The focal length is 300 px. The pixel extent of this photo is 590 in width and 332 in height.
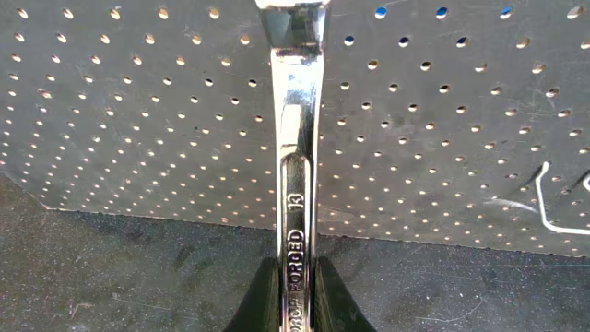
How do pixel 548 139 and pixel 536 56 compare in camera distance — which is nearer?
pixel 536 56

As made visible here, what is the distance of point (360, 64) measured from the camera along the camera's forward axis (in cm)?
15.1

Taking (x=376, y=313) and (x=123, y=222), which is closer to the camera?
(x=376, y=313)

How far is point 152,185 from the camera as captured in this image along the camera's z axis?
0.266 m

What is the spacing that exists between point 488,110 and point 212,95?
6.14 inches

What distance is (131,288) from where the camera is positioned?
274 millimetres

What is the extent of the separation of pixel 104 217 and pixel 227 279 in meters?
0.157

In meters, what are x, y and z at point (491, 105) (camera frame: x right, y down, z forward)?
(0.109, -0.033, 0.158)

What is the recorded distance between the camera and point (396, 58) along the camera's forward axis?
146 millimetres

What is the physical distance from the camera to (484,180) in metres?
0.204

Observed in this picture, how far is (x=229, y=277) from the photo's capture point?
0.898 feet

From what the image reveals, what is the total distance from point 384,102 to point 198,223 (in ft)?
0.733

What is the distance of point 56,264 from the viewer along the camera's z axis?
0.292 m

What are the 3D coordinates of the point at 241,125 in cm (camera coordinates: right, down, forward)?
(-3.1, -2.7, 19.6)

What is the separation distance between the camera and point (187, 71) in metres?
0.169

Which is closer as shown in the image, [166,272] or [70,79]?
[70,79]

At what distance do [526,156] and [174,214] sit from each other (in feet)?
0.959

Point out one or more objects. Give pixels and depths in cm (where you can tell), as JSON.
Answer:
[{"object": "chrome combination wrench", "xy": [297, 158]}, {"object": "perforated panel", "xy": [138, 120], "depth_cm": 20.4}]
